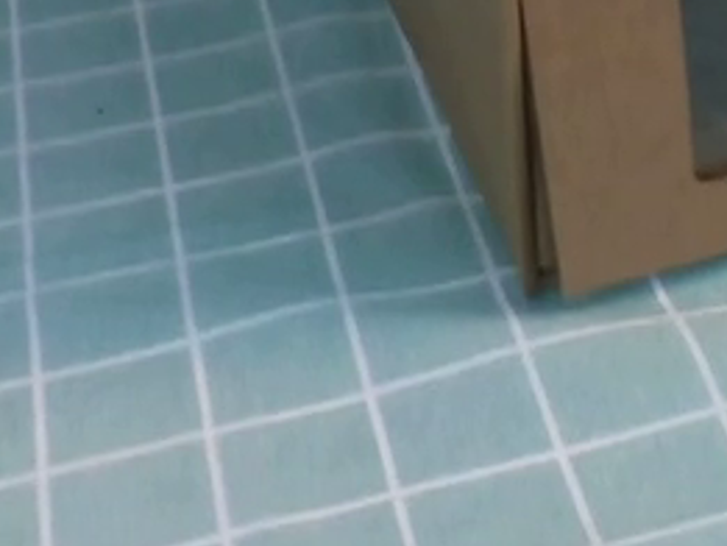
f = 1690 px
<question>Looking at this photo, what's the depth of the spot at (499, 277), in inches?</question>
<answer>21 inches</answer>
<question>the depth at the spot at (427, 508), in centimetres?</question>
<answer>46 centimetres</answer>
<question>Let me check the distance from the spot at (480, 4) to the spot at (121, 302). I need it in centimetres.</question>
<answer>15 centimetres</answer>
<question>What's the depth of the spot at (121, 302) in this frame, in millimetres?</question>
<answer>547 millimetres</answer>
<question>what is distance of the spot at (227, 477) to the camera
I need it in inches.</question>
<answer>19 inches</answer>
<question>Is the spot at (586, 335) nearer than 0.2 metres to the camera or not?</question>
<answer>No</answer>
